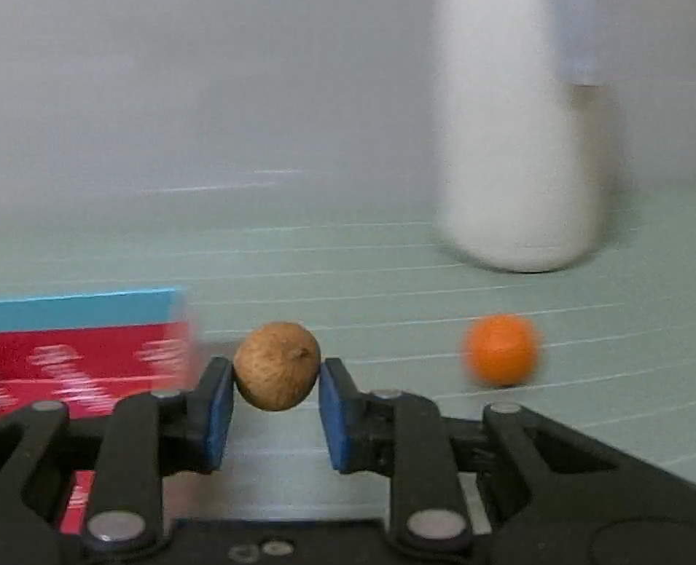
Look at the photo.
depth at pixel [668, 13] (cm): 40.1
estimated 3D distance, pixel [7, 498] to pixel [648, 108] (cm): 54.7
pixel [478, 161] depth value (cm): 33.7
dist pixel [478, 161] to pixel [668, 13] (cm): 28.8
